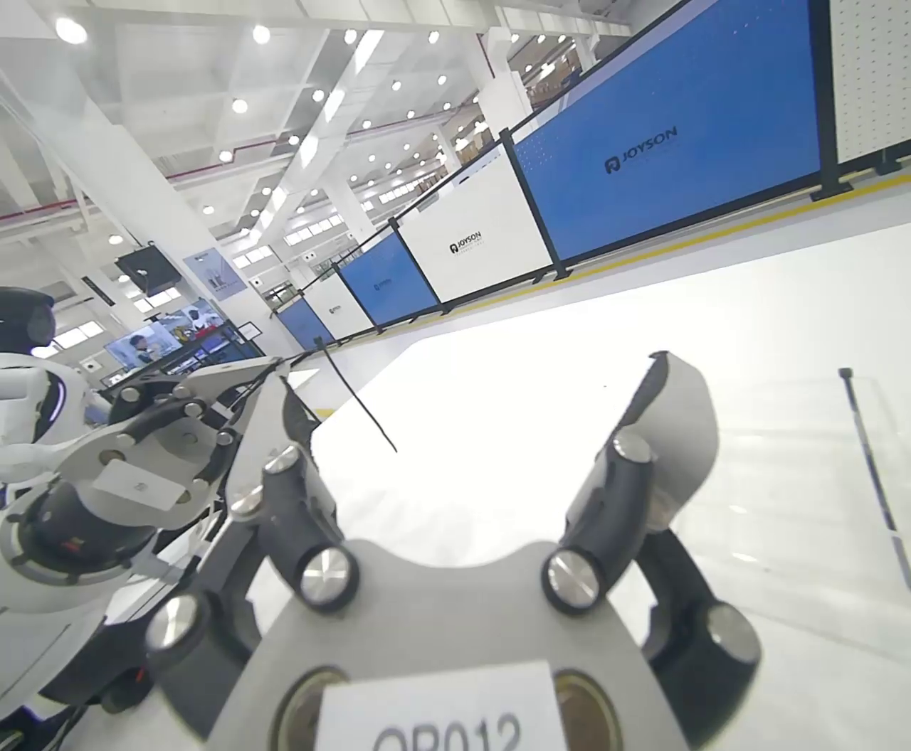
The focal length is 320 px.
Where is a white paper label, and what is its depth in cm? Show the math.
Location: (504, 707)
Endpoints: (322, 706), (556, 706)
Size in pixels = 556 - 322 = 234 px
Real size ≈ 3.4 cm
Distance from the camera = focal length * real size / size in pixels = 320 * 3.4 / 234 = 4.6 cm
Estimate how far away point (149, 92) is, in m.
4.06
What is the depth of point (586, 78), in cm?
176.5
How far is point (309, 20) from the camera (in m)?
4.17
